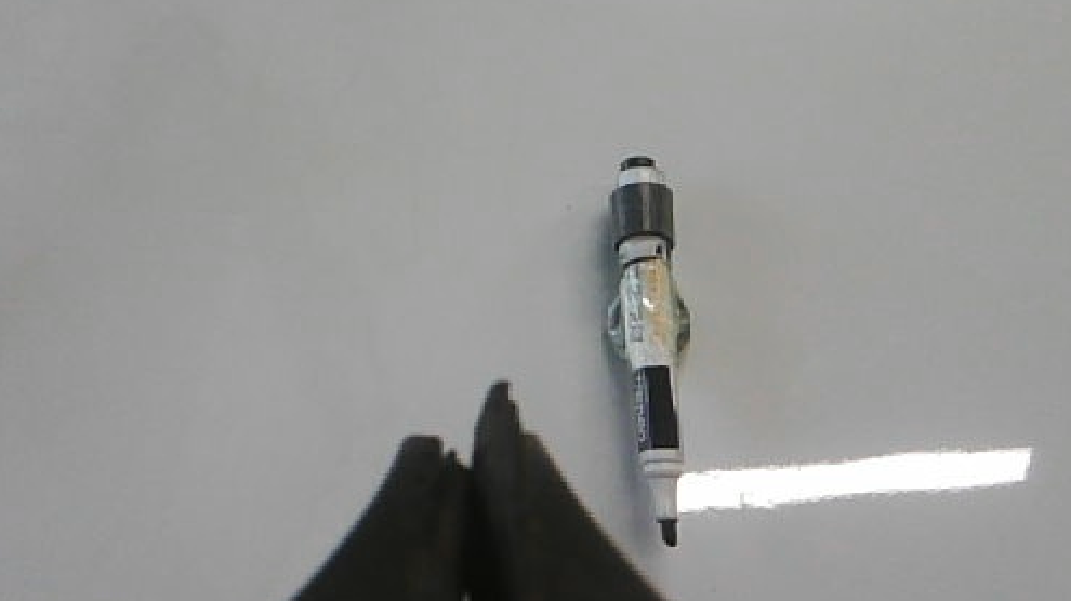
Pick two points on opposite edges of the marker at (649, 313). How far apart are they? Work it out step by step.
Physical size ≈ 11.7 cm
Opposite edges: (649, 158), (649, 485)
Size in pixels = 485 - 158 = 327 px
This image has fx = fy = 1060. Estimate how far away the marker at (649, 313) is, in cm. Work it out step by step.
Distance from the camera = focal length * physical size / size in pixels = 1060 * 11.7 / 327 = 37.9 cm
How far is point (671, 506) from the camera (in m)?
0.347
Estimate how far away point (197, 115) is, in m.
0.437
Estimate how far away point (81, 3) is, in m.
0.460
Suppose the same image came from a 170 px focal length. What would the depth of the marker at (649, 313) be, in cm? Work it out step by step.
Distance from the camera = focal length * physical size / size in pixels = 170 * 11.7 / 327 = 6.1 cm
